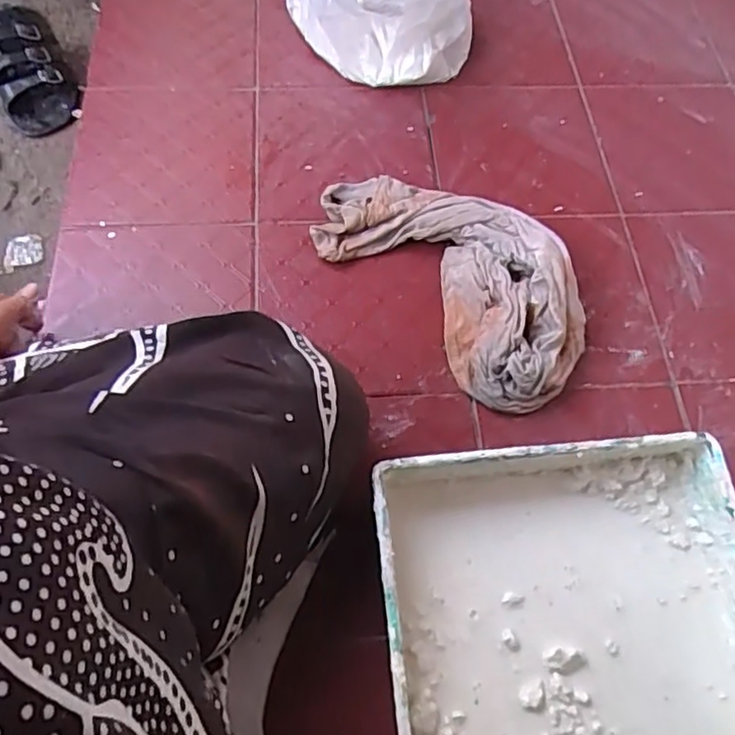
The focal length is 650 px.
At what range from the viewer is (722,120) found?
77.5cm

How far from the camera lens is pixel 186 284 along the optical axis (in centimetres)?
63.7

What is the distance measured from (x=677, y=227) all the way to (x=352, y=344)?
1.278 ft

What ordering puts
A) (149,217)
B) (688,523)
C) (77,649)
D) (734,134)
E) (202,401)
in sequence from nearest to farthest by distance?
(77,649) < (202,401) < (688,523) < (149,217) < (734,134)

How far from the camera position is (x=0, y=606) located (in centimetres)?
21.8

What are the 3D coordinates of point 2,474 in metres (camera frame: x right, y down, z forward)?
(-0.136, 0.039, 0.246)

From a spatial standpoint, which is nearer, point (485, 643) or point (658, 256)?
point (485, 643)

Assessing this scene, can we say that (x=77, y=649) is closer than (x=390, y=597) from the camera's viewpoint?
Yes

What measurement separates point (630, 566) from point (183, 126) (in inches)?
24.74

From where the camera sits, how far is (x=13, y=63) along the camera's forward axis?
717mm

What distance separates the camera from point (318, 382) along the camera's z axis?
47.5 centimetres

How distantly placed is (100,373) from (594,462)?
391 mm

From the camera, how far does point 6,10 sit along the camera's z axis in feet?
2.605

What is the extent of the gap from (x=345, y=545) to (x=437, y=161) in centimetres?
43.7

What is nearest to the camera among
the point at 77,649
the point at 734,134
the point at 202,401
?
the point at 77,649

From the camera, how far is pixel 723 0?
2.824 feet

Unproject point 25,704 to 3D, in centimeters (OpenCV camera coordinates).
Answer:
(-10.7, 10.4, 21.2)

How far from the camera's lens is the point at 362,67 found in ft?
2.491

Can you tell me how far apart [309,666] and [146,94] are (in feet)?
2.004

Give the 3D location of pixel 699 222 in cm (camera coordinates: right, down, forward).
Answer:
(36.9, -16.3, 71.0)

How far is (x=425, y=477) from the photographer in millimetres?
542

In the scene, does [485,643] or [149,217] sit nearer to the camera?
[485,643]

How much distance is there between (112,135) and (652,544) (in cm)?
66.9
